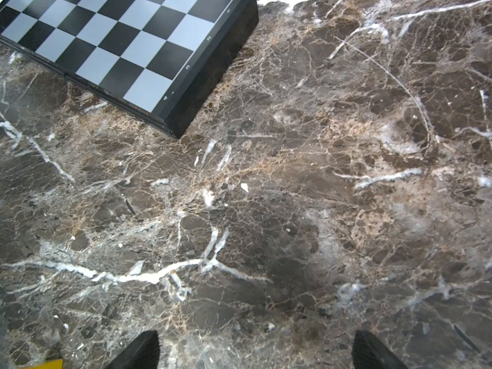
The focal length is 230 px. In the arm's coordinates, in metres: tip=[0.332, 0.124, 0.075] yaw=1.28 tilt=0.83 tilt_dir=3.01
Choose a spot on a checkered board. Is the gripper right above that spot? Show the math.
Checkered board: at (126, 42)
Spot straight below the gripper: (272, 324)
Offset right in the picture ~ -0.125 m
Offset up in the picture ~ 0.222 m
Picture right, in the arm's axes = (cos(yaw), sin(yaw)) = (cos(1.28), sin(1.28)) = (0.287, 0.958)
Picture up, in the arm's axes = (-sin(yaw), cos(yaw)) = (-0.958, 0.287)
Move = offset right * picture right + offset up * picture up = -0.125 * (0.287, 0.958) + 0.222 * (-0.958, 0.287) = (-0.249, -0.056) m
Target = tip + move = (0.332, 0.124) + (-0.249, -0.056) = (0.083, 0.068) m
Distance to move = sqrt((-0.249)**2 + (-0.056)**2) = 0.255 m
Lined up (within 0.02 m)? 0.255 >= 0.02, so no
